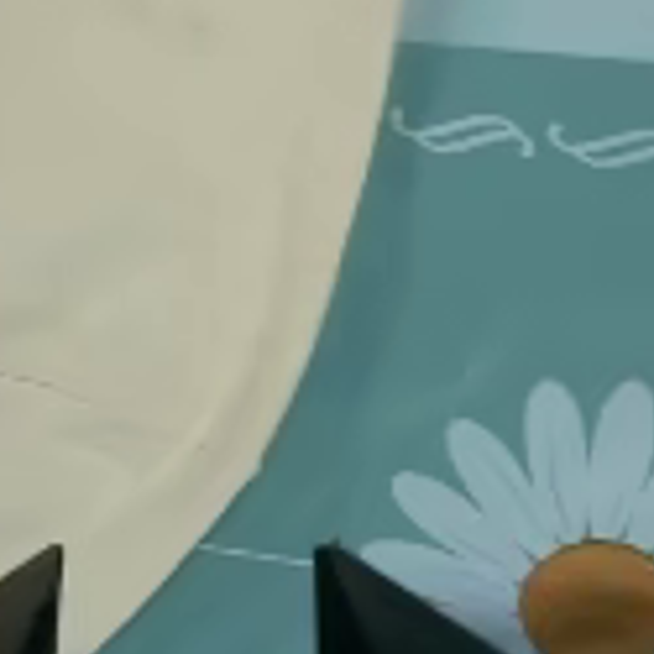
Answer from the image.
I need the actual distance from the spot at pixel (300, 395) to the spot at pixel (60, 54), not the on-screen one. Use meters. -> about 0.107 m
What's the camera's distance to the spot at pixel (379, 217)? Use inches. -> about 11.9 in
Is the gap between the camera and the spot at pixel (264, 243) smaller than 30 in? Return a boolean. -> true
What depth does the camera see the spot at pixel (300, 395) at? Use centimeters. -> about 31.9 cm
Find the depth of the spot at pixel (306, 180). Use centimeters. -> about 30.0 cm
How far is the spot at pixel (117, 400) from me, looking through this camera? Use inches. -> about 12.7 in
